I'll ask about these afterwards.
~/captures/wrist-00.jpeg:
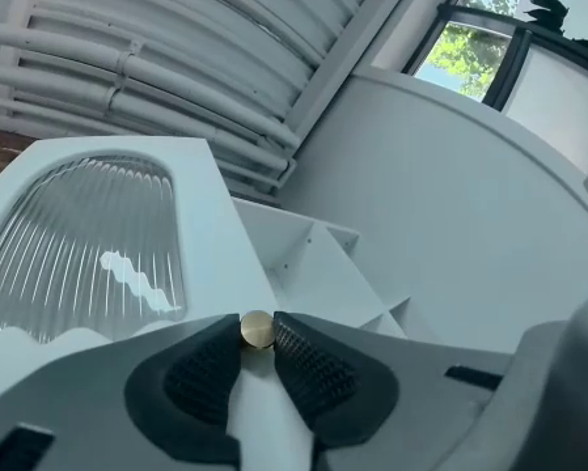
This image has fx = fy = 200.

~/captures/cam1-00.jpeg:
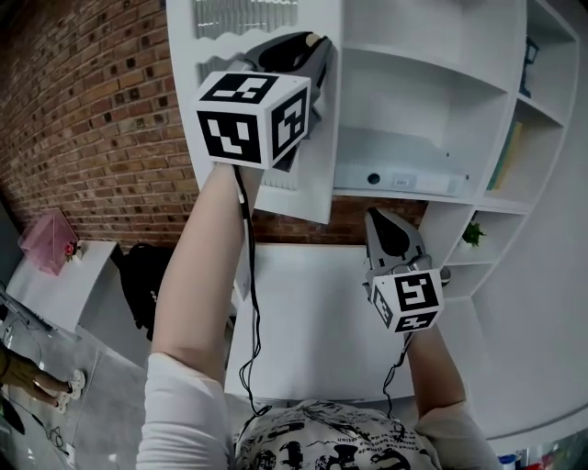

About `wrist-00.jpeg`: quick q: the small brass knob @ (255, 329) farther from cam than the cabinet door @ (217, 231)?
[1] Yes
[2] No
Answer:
[2] No
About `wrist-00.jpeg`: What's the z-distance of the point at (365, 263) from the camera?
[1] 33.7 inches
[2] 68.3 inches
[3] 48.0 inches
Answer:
[1] 33.7 inches
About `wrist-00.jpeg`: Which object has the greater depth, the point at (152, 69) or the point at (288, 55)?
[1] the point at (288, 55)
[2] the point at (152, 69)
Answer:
[1] the point at (288, 55)
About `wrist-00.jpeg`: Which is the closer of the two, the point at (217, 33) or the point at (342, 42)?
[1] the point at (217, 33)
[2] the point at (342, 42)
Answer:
[1] the point at (217, 33)
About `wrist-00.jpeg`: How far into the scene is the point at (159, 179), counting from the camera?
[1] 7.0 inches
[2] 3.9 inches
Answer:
[1] 7.0 inches
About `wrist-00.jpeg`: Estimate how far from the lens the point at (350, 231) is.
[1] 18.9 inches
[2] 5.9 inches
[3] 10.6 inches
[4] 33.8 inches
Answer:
[4] 33.8 inches
